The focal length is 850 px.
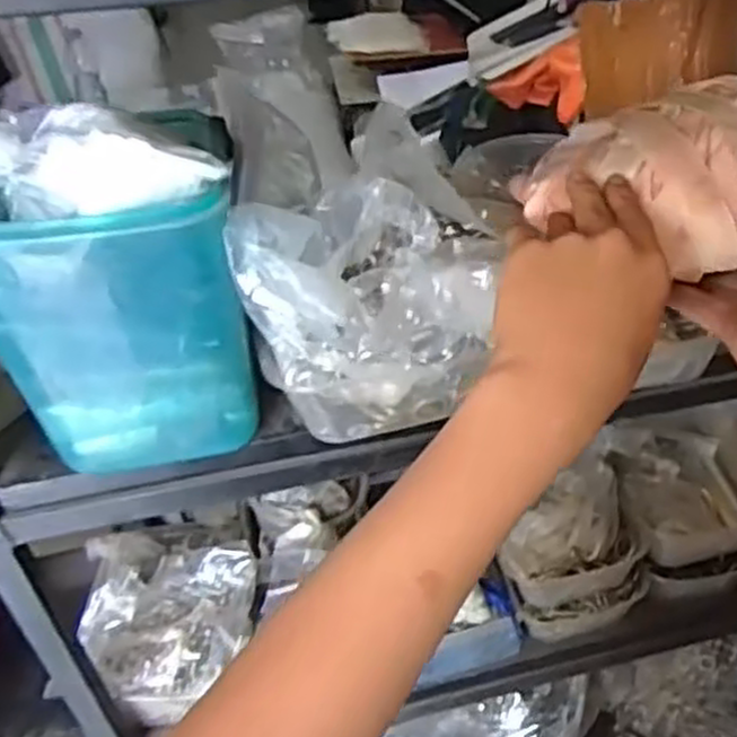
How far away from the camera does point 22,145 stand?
0.41 m

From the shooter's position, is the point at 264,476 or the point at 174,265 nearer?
the point at 174,265

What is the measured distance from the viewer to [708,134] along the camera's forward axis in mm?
445

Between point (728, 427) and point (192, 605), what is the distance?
1.490ft

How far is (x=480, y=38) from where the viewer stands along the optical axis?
2259 millimetres

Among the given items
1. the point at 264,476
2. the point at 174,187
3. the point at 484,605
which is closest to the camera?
the point at 174,187

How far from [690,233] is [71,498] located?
0.37 m

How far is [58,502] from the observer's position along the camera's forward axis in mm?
511

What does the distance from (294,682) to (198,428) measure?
0.20 m

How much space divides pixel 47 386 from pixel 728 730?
73.7cm

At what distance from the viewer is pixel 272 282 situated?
0.42 meters

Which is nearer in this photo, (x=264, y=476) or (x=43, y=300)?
(x=43, y=300)

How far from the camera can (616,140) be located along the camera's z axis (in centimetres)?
47.5

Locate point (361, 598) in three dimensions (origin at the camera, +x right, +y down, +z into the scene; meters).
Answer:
(-0.001, 0.088, 0.328)

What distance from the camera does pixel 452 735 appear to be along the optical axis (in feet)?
2.52

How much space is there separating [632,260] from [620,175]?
0.10 m

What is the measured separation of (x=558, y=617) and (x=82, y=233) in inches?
17.12

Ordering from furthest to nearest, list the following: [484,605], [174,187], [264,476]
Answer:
[484,605] → [264,476] → [174,187]

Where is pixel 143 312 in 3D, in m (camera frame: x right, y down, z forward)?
(-0.101, -0.026, 0.427)

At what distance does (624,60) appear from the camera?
972 millimetres

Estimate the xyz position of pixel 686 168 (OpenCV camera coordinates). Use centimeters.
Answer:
(16.6, -10.4, 42.2)

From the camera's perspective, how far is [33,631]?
57.0cm
